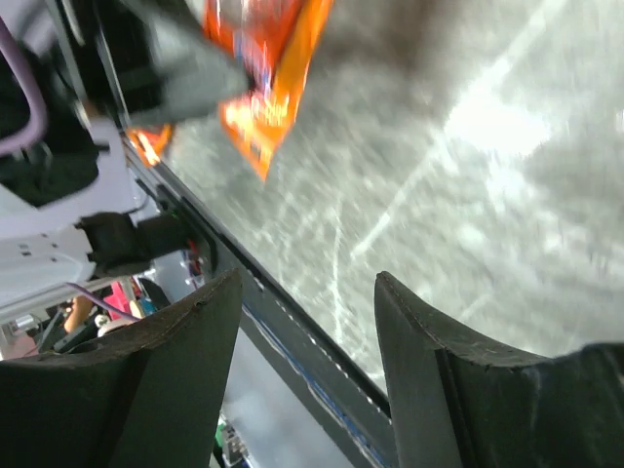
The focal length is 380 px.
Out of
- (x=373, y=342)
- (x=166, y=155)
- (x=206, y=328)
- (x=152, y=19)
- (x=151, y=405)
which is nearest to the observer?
(x=151, y=405)

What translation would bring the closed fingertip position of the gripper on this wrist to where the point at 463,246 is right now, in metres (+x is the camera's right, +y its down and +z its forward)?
(0.084, -0.011, 0.060)

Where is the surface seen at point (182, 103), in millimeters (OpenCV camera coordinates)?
(-73, -69, 204)

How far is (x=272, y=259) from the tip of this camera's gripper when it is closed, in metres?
0.257

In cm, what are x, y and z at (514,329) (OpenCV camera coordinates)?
(10.3, 5.1, 20.0)

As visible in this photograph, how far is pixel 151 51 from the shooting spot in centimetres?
20.3

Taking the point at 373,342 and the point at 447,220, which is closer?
the point at 447,220

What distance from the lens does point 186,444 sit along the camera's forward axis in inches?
3.54

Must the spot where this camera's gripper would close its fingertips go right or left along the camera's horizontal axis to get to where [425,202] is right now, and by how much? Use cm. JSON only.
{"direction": "right", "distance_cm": 6.6}

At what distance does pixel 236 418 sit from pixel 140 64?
2.354ft

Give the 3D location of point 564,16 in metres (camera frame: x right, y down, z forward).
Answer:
(0.091, -0.081, 0.142)

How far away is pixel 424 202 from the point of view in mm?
221

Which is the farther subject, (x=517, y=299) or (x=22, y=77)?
(x=22, y=77)

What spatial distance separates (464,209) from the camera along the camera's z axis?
0.202 m

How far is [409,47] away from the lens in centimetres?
19.6

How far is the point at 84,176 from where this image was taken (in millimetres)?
319

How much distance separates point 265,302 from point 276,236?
0.108 metres

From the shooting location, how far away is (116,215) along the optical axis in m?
0.525

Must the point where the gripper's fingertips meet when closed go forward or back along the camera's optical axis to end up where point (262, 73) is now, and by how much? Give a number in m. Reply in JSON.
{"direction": "forward", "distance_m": 0.025}

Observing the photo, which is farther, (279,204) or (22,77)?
(279,204)

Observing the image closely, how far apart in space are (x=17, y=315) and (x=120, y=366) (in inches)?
34.72

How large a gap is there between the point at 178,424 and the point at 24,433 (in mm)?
44

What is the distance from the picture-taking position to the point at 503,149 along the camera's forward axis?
175 mm

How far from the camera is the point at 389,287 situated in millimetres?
122

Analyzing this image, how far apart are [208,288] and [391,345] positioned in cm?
5.9

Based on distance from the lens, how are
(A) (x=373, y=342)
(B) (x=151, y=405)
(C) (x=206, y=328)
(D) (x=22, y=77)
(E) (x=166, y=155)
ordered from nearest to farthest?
(B) (x=151, y=405), (C) (x=206, y=328), (D) (x=22, y=77), (A) (x=373, y=342), (E) (x=166, y=155)

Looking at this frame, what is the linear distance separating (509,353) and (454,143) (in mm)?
145
